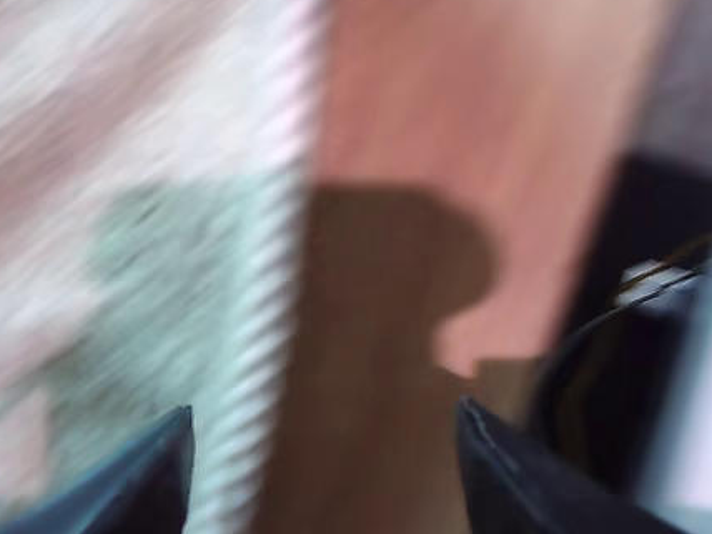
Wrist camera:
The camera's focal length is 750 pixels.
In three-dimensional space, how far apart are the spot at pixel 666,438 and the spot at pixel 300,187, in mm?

97 mm

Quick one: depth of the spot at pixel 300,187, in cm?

17.9 cm

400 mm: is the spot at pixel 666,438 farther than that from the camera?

no

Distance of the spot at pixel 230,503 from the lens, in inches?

6.5 in

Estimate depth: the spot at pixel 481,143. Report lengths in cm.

17.8 cm

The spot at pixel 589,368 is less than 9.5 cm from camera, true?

no

